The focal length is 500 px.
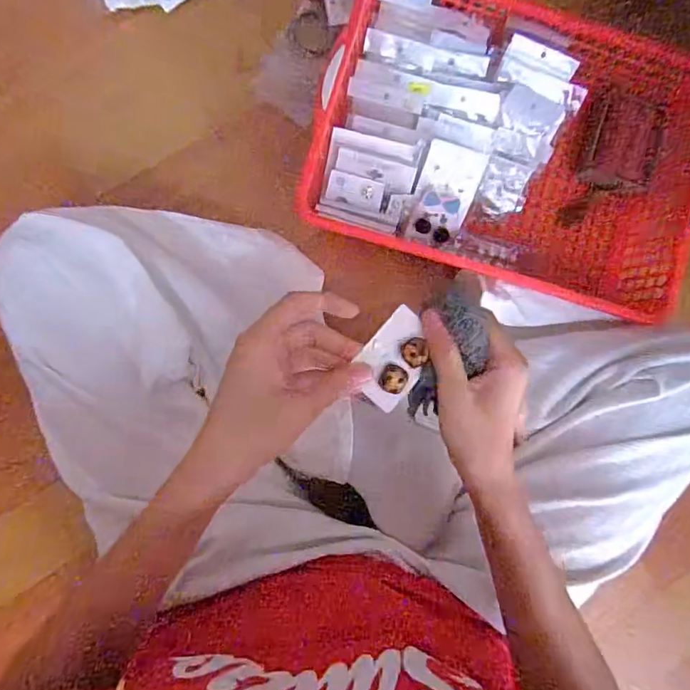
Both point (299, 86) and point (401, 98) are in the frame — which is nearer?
point (401, 98)

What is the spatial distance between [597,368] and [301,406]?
311mm

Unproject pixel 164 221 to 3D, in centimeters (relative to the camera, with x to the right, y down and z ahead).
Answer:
(-17.0, -11.7, 47.3)

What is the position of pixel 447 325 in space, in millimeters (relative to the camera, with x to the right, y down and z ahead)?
(68, -13, 330)

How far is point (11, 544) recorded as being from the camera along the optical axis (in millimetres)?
609

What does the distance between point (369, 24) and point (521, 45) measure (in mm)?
166

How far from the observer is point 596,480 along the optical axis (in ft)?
1.528

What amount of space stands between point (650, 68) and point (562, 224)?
0.612 feet

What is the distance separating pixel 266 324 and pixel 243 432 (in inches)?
2.70

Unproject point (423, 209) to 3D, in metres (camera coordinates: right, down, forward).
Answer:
(0.085, -0.147, 0.533)

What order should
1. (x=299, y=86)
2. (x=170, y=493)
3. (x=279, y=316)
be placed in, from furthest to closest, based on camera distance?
(x=299, y=86)
(x=279, y=316)
(x=170, y=493)

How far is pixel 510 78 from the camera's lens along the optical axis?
0.524 meters

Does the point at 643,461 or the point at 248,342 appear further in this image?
the point at 643,461

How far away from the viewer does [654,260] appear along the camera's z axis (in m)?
0.537

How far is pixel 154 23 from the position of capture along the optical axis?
1.857 ft

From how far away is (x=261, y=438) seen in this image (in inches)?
12.51

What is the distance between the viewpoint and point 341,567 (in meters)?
0.431

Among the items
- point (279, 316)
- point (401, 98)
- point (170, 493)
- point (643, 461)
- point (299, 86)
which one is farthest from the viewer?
point (299, 86)

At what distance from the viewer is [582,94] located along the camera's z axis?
531 mm

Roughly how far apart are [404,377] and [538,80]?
0.393 m

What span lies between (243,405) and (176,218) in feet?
0.836

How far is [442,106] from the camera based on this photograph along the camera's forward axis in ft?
1.747

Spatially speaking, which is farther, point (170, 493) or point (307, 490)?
point (307, 490)
